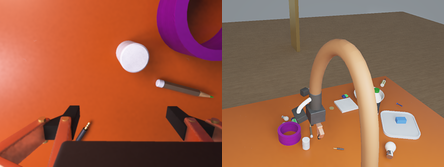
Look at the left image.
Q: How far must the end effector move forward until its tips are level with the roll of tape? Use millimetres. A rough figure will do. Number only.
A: 66
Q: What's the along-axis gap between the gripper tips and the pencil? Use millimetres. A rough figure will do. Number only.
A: 82
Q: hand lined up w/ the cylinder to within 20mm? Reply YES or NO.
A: NO
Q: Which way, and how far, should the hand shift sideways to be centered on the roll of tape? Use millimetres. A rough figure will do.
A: 117 to the right
